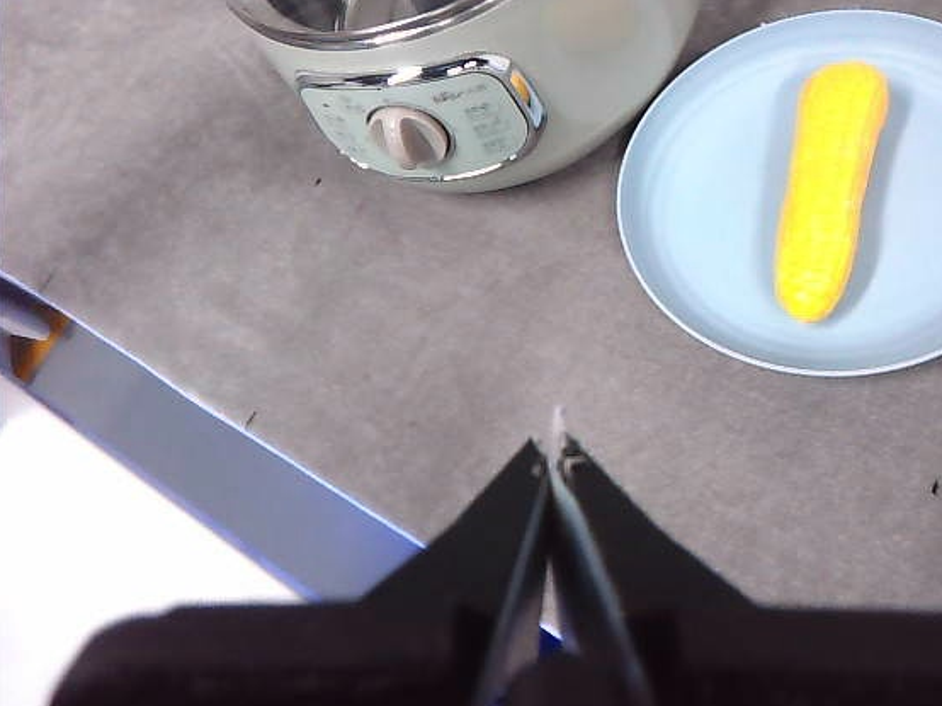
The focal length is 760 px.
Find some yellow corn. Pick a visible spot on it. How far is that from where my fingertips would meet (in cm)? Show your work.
Where the fingertips would meet: at (552, 454), depth ≈ 13.4 cm
Yellow corn: at (847, 96), depth ≈ 35.9 cm
Ahead = object depth - fingertip depth = 35.9 - 13.4 = 22.5 cm
Right of the fingertips ≈ 13.8 cm
Down from the fingertips ≈ -12.4 cm
Straight-line distance = √(ahead² + right² + down²) = √(22.5² + 13.8² + (-12.4)²) = 29.2 cm
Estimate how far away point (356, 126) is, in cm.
37.5
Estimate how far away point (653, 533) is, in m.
0.095
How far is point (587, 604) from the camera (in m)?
0.092
